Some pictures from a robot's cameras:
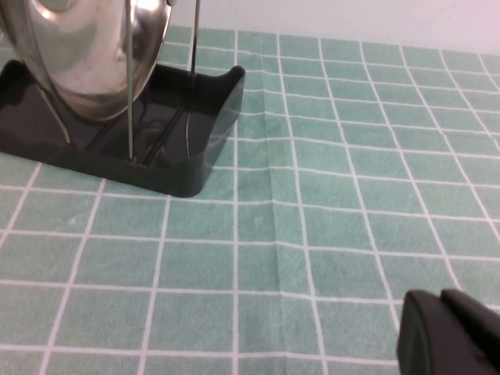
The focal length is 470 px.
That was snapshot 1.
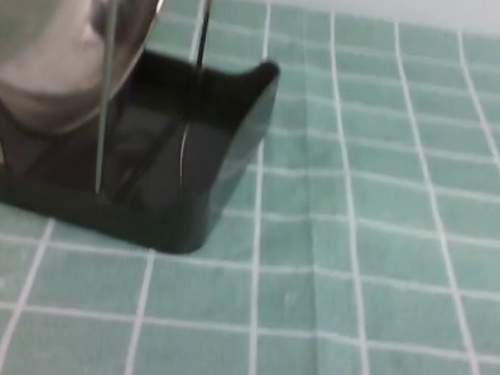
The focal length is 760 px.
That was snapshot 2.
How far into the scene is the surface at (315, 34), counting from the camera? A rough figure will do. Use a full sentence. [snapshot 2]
The camera sees the surface at (315, 34) at a depth of 564 mm.
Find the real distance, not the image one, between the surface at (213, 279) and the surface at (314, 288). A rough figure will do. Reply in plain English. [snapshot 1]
Straight-line distance, the surface at (213, 279) to the surface at (314, 288): 66 mm.
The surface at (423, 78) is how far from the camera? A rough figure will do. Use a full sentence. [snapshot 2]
From where the picture was taken, the surface at (423, 78) is about 540 mm away.
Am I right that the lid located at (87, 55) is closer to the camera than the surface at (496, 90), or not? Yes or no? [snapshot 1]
yes
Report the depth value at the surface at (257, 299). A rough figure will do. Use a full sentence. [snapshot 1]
The image puts the surface at (257, 299) at a depth of 296 mm.
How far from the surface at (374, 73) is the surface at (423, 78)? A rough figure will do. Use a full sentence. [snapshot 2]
The segment joining the surface at (423, 78) and the surface at (374, 73) has a length of 36 mm.
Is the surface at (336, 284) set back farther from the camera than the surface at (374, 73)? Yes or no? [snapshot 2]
no
